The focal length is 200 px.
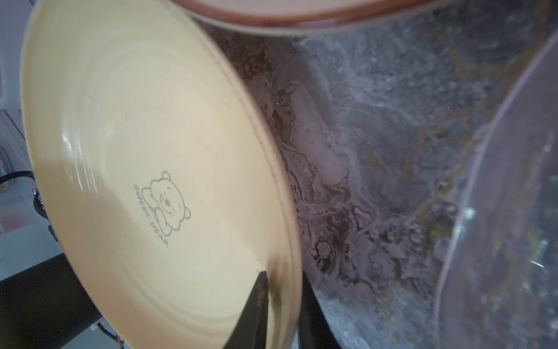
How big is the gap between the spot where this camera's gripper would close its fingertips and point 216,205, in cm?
4.8

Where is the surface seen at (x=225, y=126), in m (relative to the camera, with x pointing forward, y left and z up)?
(0.085, 0.023, 0.018)

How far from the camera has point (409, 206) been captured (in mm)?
70

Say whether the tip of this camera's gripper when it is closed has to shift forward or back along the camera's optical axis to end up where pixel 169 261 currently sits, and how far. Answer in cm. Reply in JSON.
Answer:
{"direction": "forward", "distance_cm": 4.6}

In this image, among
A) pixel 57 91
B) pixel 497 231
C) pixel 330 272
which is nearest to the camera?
pixel 497 231

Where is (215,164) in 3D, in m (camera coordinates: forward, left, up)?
(0.094, 0.030, 0.003)

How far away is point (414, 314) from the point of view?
0.078m

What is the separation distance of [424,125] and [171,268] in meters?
0.167

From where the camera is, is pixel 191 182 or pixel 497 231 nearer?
pixel 497 231

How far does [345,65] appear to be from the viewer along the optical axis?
6.9cm

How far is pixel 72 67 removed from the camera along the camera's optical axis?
0.109 metres

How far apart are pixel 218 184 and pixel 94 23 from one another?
0.299 feet

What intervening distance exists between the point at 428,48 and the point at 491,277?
0.072 meters

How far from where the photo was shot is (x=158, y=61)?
0.088m

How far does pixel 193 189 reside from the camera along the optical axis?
0.105 metres

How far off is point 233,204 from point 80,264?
154mm

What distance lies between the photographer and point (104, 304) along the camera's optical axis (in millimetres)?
152

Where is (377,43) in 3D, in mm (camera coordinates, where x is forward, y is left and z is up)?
(63, -32, 39)

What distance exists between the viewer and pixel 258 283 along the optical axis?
0.275 ft

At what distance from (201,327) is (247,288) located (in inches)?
2.31

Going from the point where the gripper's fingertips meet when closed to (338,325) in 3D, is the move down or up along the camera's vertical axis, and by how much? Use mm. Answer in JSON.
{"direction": "down", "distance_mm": 19}

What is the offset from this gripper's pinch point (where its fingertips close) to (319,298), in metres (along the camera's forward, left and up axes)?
(0.001, -0.019, -0.007)

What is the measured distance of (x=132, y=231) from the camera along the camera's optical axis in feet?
0.501

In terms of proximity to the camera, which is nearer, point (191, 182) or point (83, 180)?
point (191, 182)

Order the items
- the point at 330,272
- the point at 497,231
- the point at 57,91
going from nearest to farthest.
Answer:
the point at 497,231
the point at 330,272
the point at 57,91

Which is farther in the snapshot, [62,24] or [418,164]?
[62,24]

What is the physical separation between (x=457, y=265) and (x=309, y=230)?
53 mm
